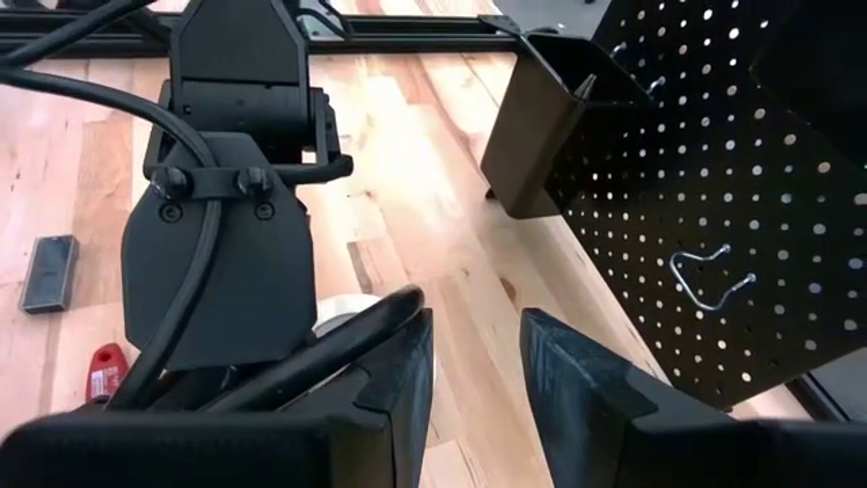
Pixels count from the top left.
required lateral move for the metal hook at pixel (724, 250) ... Right.
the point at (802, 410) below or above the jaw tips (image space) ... Below.
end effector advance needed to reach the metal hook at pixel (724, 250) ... 0.19m.
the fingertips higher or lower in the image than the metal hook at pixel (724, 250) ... Lower.
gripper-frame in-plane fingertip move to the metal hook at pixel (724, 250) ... Right by 0.19m, then down by 0.05m.
